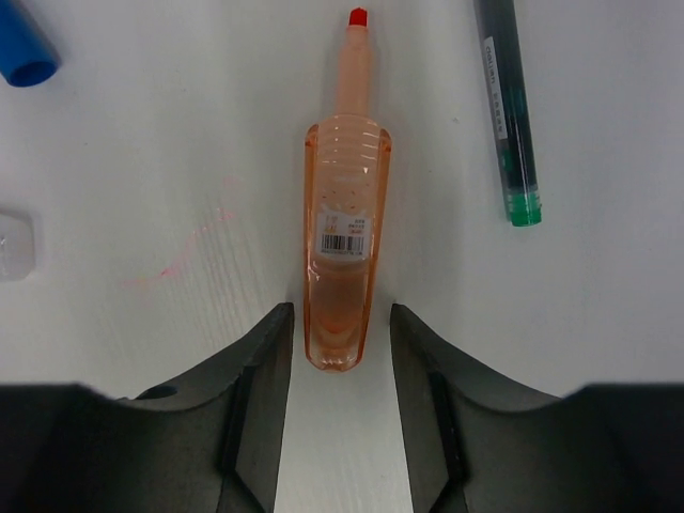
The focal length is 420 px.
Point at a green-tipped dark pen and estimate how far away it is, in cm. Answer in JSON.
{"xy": [508, 118], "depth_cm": 12.9}
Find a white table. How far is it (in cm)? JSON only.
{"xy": [160, 160], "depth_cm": 14.1}
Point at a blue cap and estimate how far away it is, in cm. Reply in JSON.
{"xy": [21, 53], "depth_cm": 12.3}
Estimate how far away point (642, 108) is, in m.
0.13
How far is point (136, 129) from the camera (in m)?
0.14
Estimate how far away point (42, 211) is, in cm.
14.6
